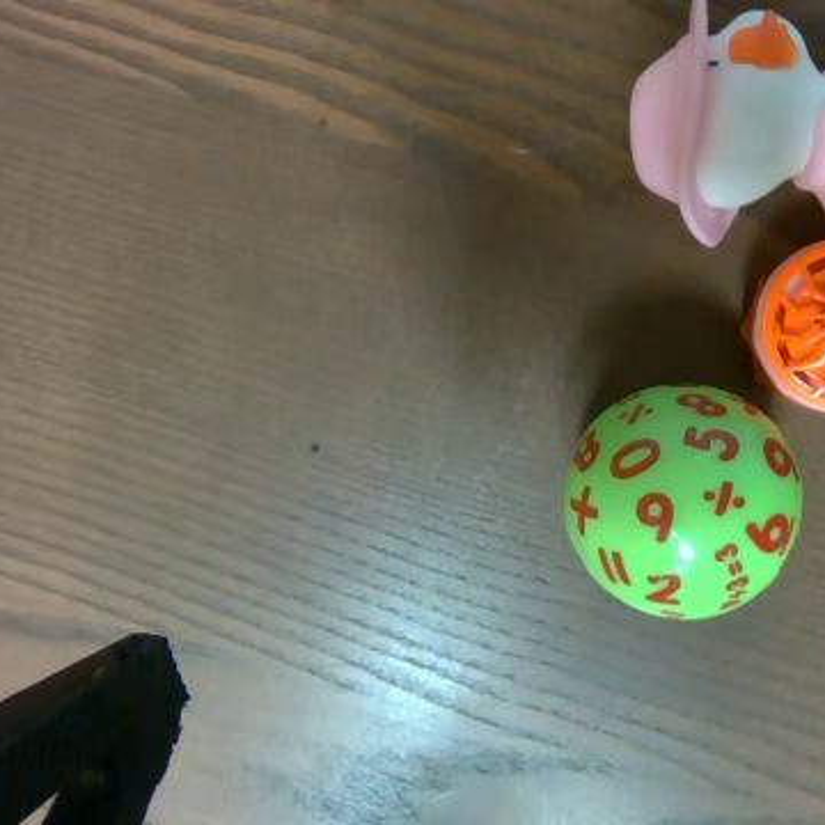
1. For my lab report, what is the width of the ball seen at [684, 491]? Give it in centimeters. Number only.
6.0
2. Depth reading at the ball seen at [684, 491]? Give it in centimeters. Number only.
18.2
